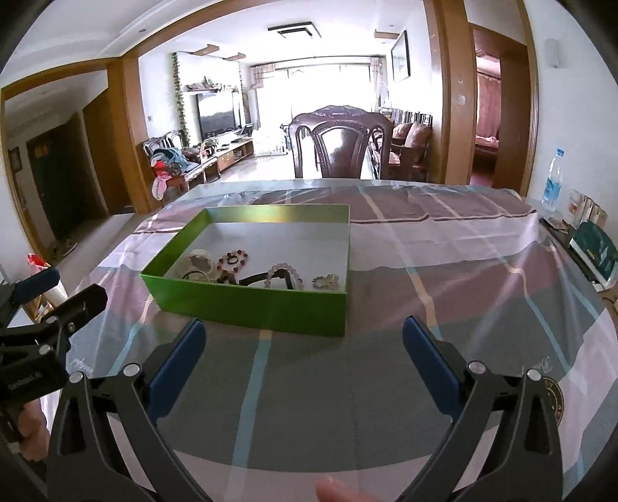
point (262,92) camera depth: 501.2cm
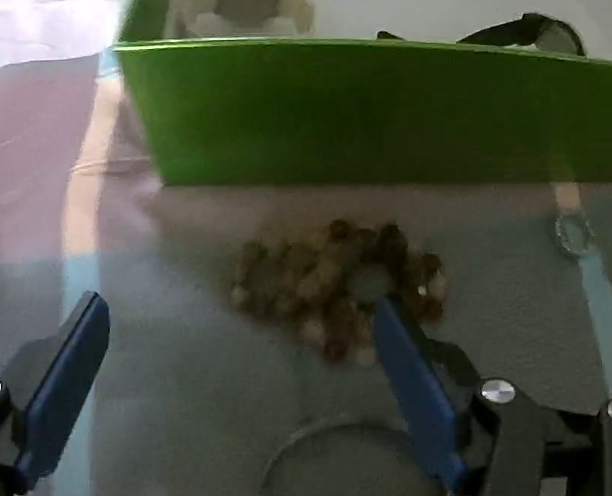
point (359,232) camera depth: 16.6cm
